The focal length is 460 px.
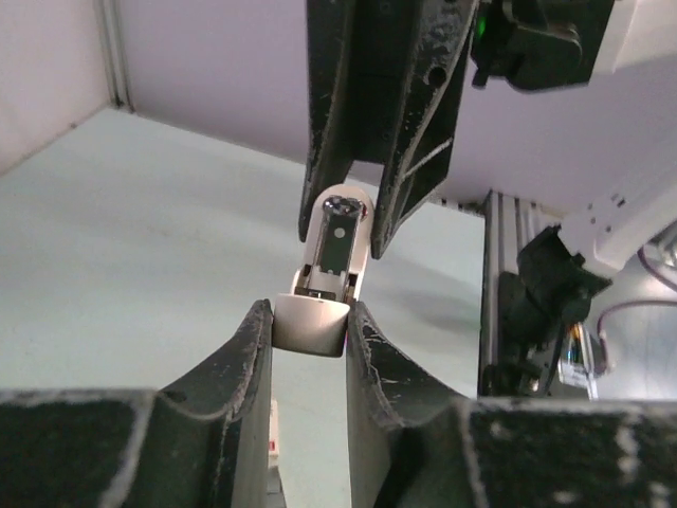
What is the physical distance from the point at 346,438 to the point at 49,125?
2.215ft

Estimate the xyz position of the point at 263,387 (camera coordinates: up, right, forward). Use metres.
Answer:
(-0.029, -0.016, 0.096)

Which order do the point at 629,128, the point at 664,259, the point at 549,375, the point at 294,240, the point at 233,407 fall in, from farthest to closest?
the point at 664,259 > the point at 629,128 > the point at 294,240 > the point at 549,375 > the point at 233,407

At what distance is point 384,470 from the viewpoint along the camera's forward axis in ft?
0.203

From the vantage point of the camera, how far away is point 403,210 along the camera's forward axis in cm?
22.5

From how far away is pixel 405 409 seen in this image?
6.7 centimetres

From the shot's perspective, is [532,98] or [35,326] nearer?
[35,326]

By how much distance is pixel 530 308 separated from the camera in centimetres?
53.9

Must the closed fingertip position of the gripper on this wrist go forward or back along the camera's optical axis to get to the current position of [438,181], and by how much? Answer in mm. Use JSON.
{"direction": "forward", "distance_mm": 96}

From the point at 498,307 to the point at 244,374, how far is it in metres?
0.576

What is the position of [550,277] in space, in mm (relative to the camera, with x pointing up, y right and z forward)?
(-25, 225, 493)

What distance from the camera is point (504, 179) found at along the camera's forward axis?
0.810 metres

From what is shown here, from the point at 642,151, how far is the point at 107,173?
0.829 metres

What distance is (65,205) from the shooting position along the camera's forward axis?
0.616m

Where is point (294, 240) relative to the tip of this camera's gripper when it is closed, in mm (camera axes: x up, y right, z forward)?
(37, -54, 498)

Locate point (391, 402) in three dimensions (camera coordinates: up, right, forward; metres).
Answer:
(-0.023, 0.008, 0.070)

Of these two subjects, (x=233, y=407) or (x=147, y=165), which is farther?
(x=147, y=165)

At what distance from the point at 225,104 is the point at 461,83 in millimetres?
705

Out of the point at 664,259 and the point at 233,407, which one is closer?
the point at 233,407

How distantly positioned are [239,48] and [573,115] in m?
0.549

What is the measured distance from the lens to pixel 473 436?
3.8 centimetres

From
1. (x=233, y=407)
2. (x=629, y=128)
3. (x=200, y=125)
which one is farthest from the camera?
(x=200, y=125)

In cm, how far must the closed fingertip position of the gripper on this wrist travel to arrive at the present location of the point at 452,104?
12.8

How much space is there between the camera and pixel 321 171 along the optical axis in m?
0.203

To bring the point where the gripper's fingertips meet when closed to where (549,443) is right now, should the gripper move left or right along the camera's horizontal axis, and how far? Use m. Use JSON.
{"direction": "right", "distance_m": 0.024}

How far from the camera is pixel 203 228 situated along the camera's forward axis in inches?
24.89

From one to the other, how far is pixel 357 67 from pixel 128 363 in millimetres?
394
